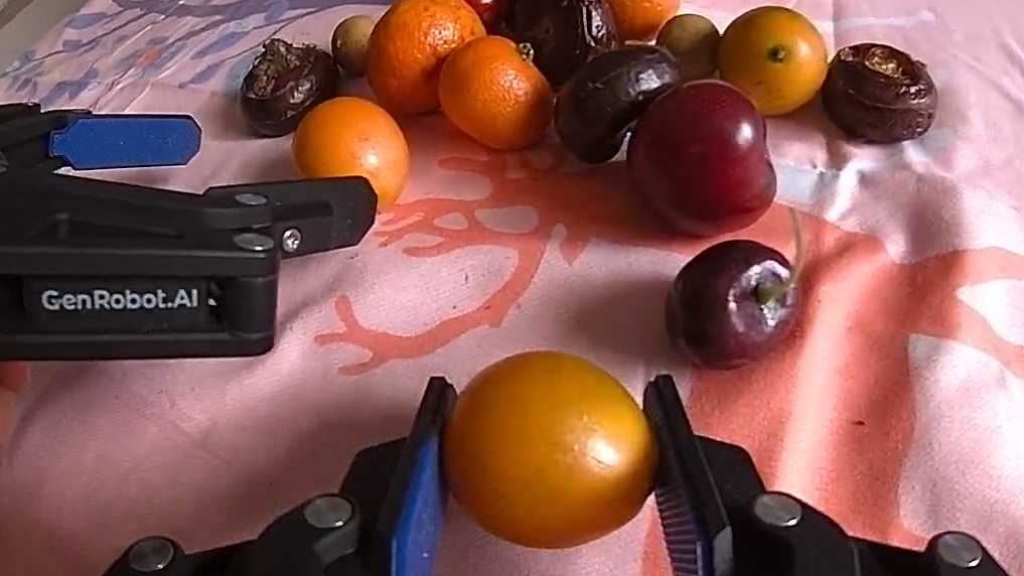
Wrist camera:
Query: To head to the cherry, should the kumquat move down or up in the image? Answer in JSON.
Result: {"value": "up"}
Query: With fingers that open to 0.016 m, is the kumquat narrow enough for the gripper to close around it? Answer in JSON.
Result: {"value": false}
Query: Move the cherry, not the camera: which way, horizontally, gets it centred in the image? Answer in JSON.
Result: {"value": "left"}
Query: To bring the kumquat to the cherry, is the motion to the right or to the left in the image? Answer in JSON.
Result: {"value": "right"}
